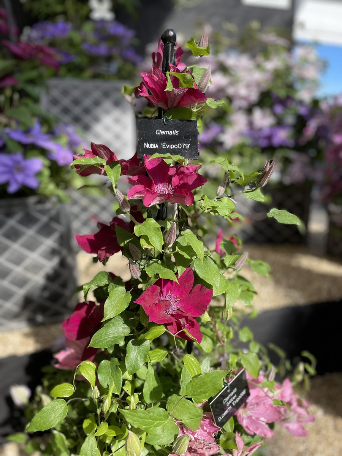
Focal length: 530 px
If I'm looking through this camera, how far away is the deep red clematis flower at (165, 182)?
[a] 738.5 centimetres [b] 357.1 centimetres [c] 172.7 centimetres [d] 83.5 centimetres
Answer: d
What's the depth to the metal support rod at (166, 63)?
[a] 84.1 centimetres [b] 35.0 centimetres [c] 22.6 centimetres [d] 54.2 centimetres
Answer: a
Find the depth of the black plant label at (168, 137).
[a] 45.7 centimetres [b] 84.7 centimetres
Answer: b
